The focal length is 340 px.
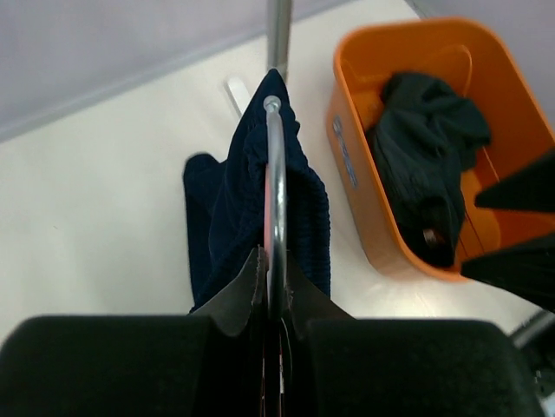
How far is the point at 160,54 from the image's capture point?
0.628 m

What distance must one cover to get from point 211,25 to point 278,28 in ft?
1.320

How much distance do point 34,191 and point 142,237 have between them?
0.197 m

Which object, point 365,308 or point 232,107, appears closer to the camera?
point 365,308

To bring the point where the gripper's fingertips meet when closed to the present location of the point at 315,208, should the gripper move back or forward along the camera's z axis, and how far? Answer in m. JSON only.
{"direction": "forward", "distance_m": 0.029}

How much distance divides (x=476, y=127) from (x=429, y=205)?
19.5 cm

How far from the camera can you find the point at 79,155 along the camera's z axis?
573 millimetres

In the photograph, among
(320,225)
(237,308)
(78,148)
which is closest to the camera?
(237,308)

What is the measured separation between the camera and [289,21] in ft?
0.981

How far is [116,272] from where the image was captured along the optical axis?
518 millimetres

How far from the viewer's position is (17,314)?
0.487 metres

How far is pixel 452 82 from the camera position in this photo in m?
0.594

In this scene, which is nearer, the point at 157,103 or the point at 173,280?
the point at 173,280

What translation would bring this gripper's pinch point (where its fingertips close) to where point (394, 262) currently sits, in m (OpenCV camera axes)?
(0.157, 0.050, 0.306)

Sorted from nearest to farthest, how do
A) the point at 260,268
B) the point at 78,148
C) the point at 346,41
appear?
the point at 260,268, the point at 346,41, the point at 78,148

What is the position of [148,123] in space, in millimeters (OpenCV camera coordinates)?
(-234, -158, 605)

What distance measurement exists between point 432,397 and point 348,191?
0.546m

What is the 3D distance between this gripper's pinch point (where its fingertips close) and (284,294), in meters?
0.059

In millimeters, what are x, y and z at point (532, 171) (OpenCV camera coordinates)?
(190, -30, 251)

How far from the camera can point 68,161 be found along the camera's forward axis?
569mm

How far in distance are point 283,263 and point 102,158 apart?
56.3 cm

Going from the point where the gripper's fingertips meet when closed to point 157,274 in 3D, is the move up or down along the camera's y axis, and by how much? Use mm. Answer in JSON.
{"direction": "down", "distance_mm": 77}

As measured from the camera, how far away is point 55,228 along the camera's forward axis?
531 mm

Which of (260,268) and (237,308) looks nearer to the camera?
(237,308)

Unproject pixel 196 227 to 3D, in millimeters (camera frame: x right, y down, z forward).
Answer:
(-132, 25, 540)

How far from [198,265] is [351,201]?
10.42 inches

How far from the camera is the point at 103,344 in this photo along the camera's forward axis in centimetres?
3.2
